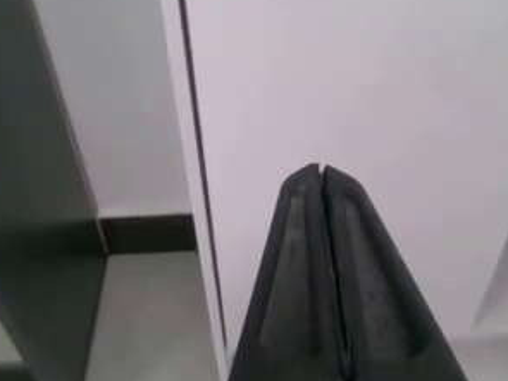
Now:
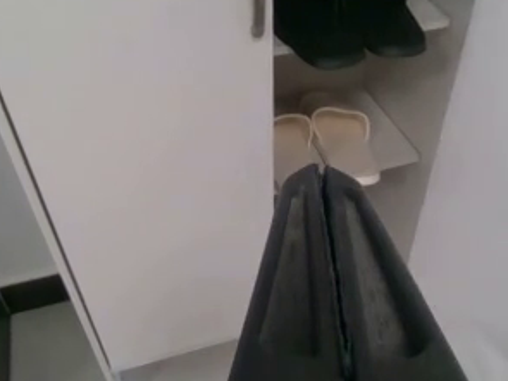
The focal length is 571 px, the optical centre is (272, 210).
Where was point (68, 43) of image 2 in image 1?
out of view
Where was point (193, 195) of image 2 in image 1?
[433, 83]
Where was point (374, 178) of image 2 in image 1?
out of view
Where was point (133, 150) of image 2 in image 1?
out of view
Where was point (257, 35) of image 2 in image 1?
out of view
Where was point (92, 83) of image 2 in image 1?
out of view
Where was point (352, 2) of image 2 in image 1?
out of view
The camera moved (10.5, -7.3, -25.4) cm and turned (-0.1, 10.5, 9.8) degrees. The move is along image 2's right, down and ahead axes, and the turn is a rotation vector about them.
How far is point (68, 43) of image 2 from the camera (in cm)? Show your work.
In image 1: out of view, so can't triangulate
Depth by eye: about 45.6 cm
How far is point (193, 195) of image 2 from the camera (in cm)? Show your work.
In image 1: (433, 83)
Lens distortion: small
Without the rotation = (433, 83) rotated by (0.1, -10.5, -9.8) degrees = (302, 70)
Shift in y = 70 - 195 = -125 px
Pixels from centre = 70 - 210 = -140 px
Depth = (focal length * move down - pixels from centre * move ahead) / shift = (571 * (-7.3) - (-140) * (-25.4)) / (-125) = (-4168.3 - 3556) / (-125) = -7724.3 / (-125) = 61.8 cm
